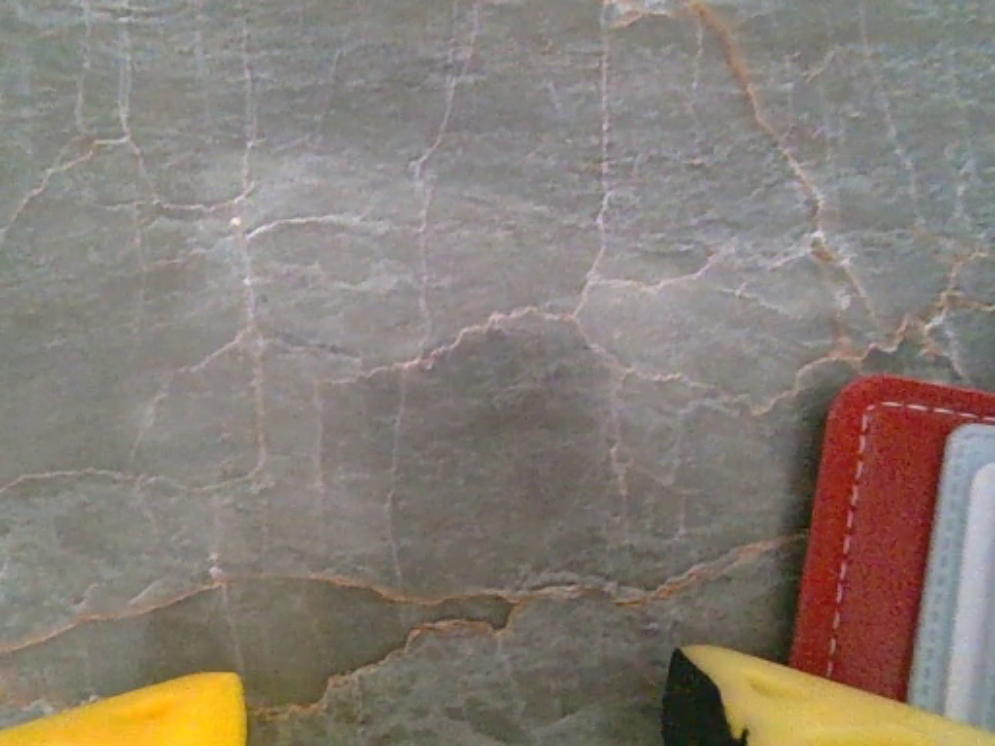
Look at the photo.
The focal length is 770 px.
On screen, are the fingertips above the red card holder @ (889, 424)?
No.
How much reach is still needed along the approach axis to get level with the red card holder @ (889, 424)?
About 0.012 metres along the axis.
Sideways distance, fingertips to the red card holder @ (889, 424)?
About 0.051 metres right, I think.
